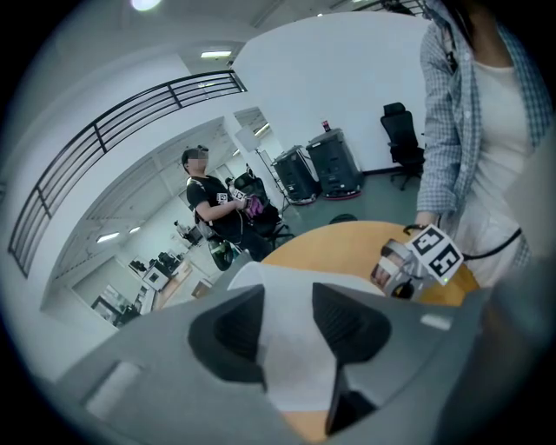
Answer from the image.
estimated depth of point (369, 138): 1.65 metres
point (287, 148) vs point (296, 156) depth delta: 0.45 metres
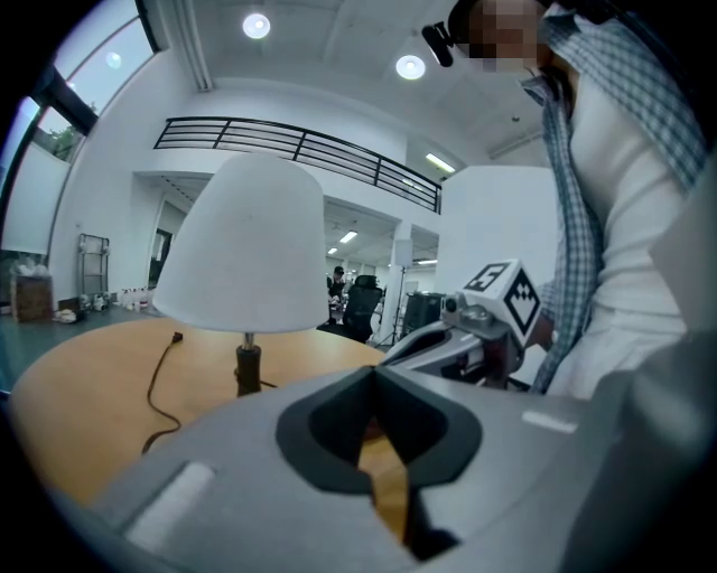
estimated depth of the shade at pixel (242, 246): 0.13 metres
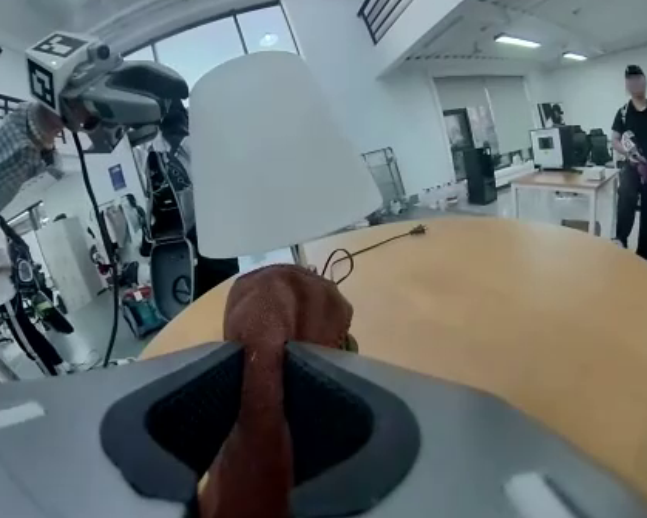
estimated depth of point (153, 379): 0.06 metres
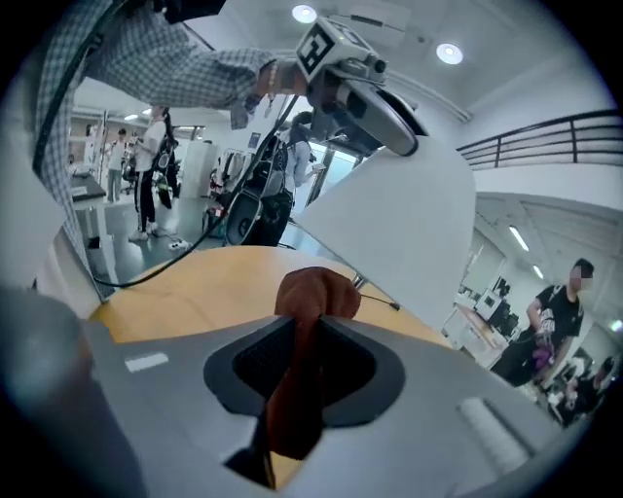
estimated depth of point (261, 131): 3.22 metres
